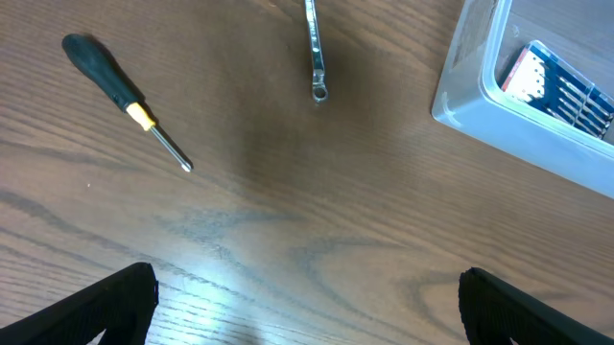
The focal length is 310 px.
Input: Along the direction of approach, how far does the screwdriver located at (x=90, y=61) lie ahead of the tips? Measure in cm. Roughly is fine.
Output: Roughly 20 centimetres.
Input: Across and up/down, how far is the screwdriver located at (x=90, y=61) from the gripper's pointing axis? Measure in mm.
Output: It's 181 millimetres to the left and 42 millimetres up in the gripper's frame.
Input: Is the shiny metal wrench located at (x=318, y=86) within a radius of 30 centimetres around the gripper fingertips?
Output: Yep
